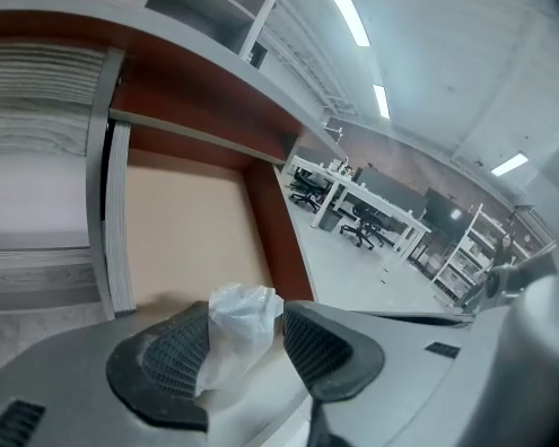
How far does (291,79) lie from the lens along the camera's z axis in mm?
3400

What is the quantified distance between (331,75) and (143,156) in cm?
429.9

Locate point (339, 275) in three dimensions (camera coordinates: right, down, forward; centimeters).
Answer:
(59.5, 51.2, 165.2)

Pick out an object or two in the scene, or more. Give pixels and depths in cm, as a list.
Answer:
- open drawer (191, 233): 16.0 cm

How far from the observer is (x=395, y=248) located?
3749 millimetres

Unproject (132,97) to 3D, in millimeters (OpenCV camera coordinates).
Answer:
(-95, -87, 71)

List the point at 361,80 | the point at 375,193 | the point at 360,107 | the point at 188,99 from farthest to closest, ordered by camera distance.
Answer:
the point at 360,107
the point at 361,80
the point at 375,193
the point at 188,99

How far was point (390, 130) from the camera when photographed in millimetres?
3878

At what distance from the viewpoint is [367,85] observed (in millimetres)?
2846

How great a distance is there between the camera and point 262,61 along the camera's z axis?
2.686m

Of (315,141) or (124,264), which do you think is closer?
(124,264)

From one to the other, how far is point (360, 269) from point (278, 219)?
2.135m

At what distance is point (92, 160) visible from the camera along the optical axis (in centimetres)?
6.9

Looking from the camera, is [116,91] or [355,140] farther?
[355,140]

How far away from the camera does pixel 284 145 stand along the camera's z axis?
8.98 inches

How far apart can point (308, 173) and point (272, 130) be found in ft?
10.855

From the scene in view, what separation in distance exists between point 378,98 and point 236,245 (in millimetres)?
3987

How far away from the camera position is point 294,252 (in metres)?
0.214
